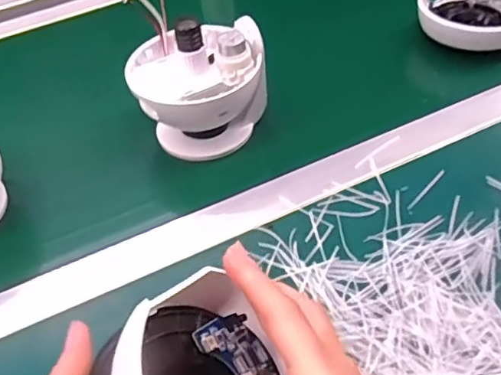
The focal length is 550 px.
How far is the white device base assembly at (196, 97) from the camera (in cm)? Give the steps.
Edges: (195, 19), (195, 161)
Real size ≈ 12.9 cm
Apparent size = 161 − 19 = 142 px
Distance from the camera = focal length × real size / apparent size = 550 × 12.9 / 142 = 50.0 cm
